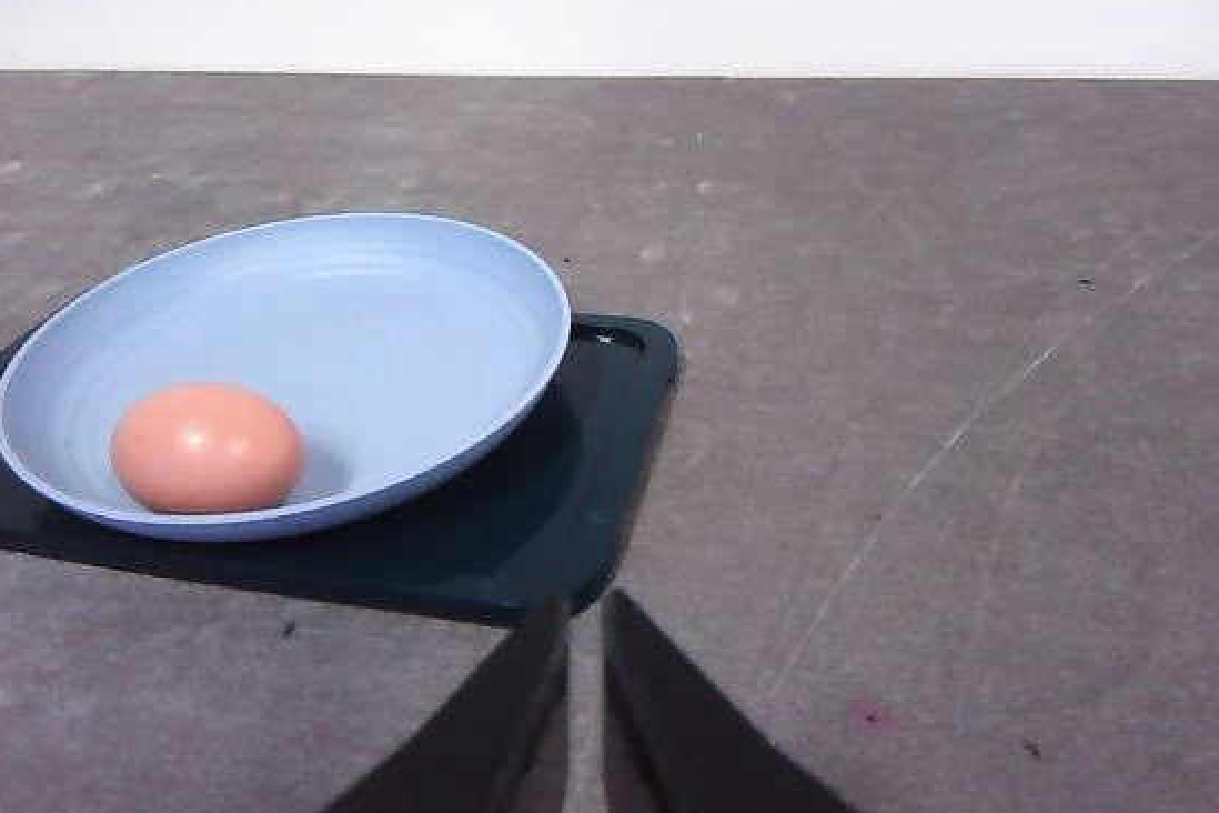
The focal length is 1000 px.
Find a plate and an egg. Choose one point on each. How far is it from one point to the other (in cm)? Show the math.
Plate: at (407, 336), depth ≈ 40.0 cm
Egg: at (198, 447), depth ≈ 29.5 cm
Gap in the image plane ≈ 5.7 cm
Depth gap = 40.0 - 29.5 = 10.5 cm
Straight-line distance = √(gap in the image plane² + depth gap²) = √(5.7² + 10.5²) = 11.9 cm
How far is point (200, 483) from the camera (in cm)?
29.4
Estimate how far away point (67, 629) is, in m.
0.29
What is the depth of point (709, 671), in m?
0.27
